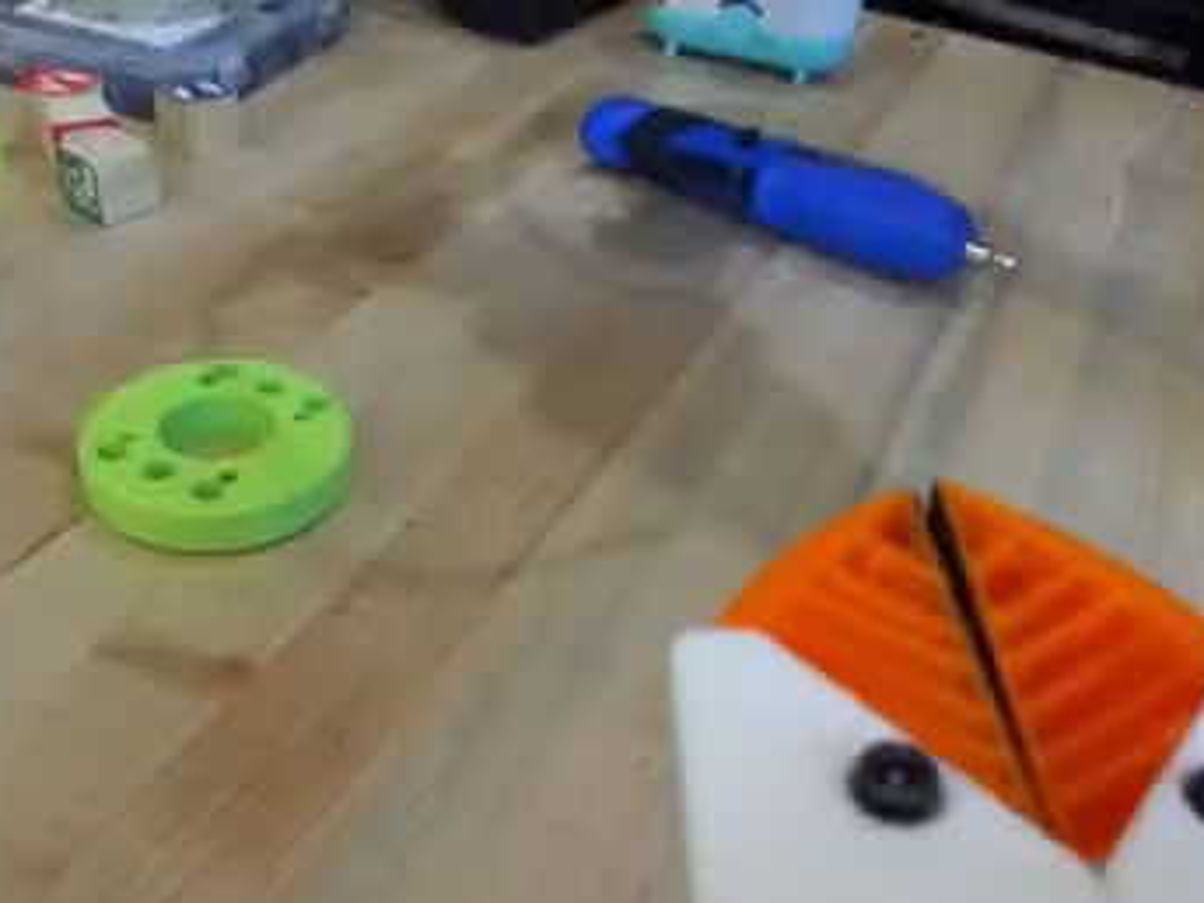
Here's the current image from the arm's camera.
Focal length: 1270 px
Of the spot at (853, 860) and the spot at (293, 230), the spot at (853, 860) is higher.
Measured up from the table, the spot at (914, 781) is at 21.2 centimetres.
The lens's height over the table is 28.2 centimetres.
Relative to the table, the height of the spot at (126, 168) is 2.4 centimetres.
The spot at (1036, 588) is 20.5 centimetres above the table.
